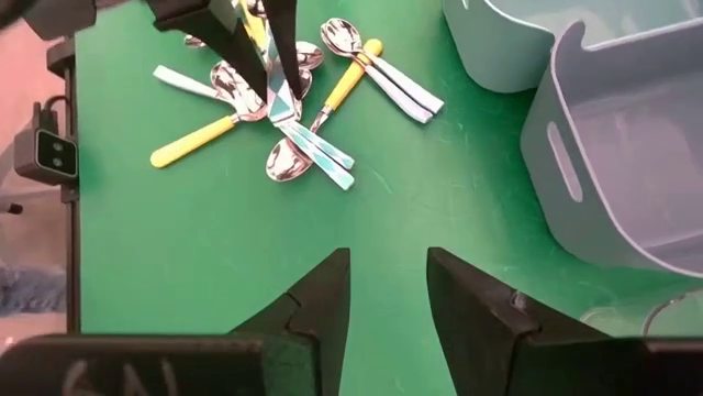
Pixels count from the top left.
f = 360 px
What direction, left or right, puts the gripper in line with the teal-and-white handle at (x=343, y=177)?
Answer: I'd say left.
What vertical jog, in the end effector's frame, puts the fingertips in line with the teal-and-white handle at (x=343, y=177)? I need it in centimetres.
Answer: The gripper should go 4.2 cm down.
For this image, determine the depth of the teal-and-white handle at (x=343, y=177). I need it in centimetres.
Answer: About 34.1 cm from the camera.
